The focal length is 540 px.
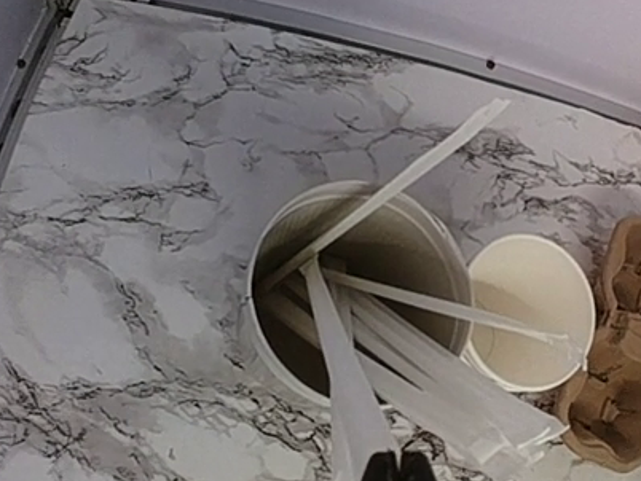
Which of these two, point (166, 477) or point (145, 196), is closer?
point (166, 477)

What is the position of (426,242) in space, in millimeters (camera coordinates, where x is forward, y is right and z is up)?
(267, 53, -1)

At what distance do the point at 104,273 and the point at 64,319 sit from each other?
0.045 metres

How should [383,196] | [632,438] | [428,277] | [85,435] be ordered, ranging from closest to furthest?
[383,196] < [428,277] < [85,435] < [632,438]

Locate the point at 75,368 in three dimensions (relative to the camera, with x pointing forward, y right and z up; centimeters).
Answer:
(34.6, -17.2, -9.1)

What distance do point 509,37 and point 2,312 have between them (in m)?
0.488

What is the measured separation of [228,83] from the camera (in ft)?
1.400

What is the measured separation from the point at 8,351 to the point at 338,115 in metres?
0.316

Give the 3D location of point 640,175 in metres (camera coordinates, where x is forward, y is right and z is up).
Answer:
(0.476, 0.323, 0.062)

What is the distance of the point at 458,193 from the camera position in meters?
0.434

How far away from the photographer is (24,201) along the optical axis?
371mm

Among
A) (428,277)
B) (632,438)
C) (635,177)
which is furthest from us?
(635,177)

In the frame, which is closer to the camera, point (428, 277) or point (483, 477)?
point (428, 277)

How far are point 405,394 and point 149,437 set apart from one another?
0.210 m

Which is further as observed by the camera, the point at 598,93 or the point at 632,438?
the point at 598,93

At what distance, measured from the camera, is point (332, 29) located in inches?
18.11

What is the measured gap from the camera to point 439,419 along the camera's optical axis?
0.636 feet

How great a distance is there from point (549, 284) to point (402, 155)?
0.593 feet

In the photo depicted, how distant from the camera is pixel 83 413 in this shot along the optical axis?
0.338 m

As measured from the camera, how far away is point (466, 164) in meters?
0.442

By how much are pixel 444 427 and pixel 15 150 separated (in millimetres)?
372

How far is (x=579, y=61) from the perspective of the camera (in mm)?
466

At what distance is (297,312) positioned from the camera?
29.1cm
